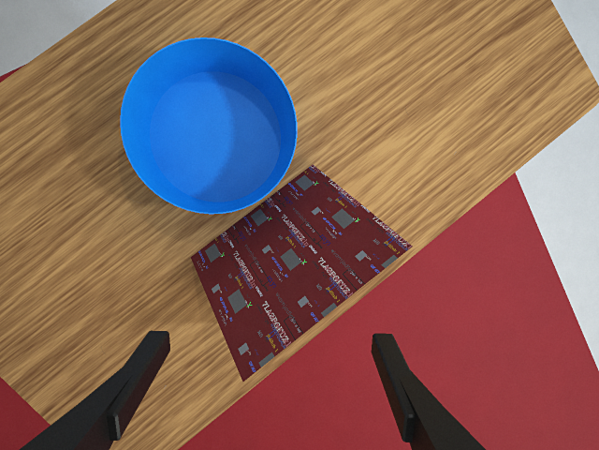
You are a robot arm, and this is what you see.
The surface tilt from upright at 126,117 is 8 deg.
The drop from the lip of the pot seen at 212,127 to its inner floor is 5 cm.
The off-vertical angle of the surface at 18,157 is 90 deg.
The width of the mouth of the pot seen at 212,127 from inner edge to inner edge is 13 cm.
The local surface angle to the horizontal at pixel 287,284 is 55 deg.
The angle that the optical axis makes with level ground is 80 deg.
